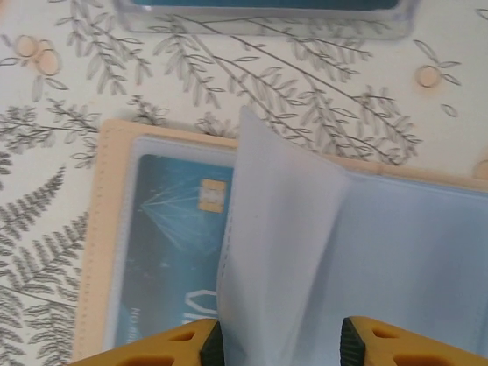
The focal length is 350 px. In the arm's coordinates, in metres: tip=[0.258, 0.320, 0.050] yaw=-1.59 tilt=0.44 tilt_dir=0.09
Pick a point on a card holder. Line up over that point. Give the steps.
Card holder: pixel (92, 245)
Where the gripper would land: (286, 307)
Gap right in the image ≈ -0.075 m
Gap up in the image ≈ 0.021 m
Image right, in the arm's axes = (cos(yaw), sin(yaw)) = (cos(-1.59), sin(-1.59)) = (-0.019, -1.000)
Image up, in the arm's axes = (-sin(yaw), cos(yaw)) = (1.000, -0.019)
Move = gap right × image right + gap up × image up = -0.075 × (-0.019, -1.000) + 0.021 × (1.000, -0.019) = (0.022, 0.075) m
Goal = tip + move = (0.258, 0.320) + (0.022, 0.075) = (0.280, 0.395) m
Length of the move = √(0.022² + 0.075²) = 0.078 m
Already lined up (within 0.02 m)? 0.078 ≥ 0.02, so no
